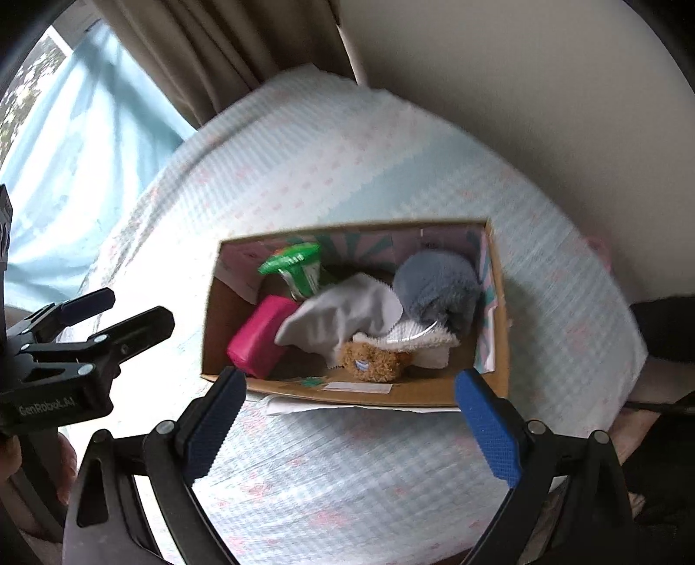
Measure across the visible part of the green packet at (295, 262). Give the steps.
True size ≈ 5.7 cm
Opposite edges: (278, 250), (319, 281)
Size in the image = √((319 − 278)² + (281 − 250)²) = 51 px
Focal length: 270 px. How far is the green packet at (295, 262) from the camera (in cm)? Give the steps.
Distance = focal length × true size ÷ size in the image = 270 × 5.7 ÷ 51 = 30.2 cm
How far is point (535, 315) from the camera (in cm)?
27.9
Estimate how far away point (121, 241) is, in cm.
52.7
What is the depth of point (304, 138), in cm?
46.5
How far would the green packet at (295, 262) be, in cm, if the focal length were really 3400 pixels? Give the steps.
Distance = focal length × true size ÷ size in the image = 3400 × 5.7 ÷ 51 = 380.0 cm
